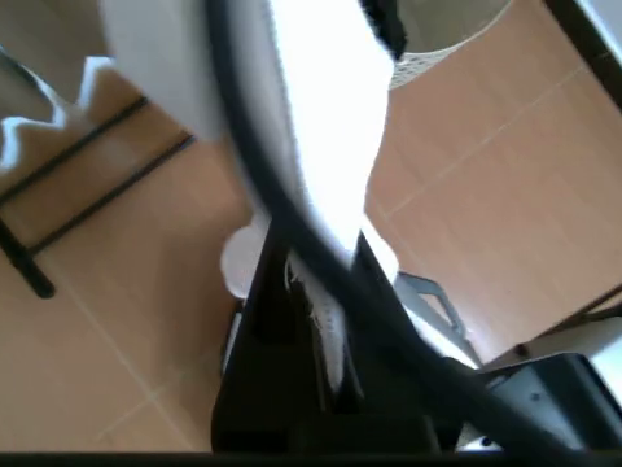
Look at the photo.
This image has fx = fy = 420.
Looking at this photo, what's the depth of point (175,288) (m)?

1.177 meters from the camera.

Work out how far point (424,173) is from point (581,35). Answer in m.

About 0.671 meters apart.

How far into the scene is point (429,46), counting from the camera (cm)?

Around 129.1 centimeters.

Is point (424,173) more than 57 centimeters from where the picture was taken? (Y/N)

Y.

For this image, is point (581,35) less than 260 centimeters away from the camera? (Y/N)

Y.

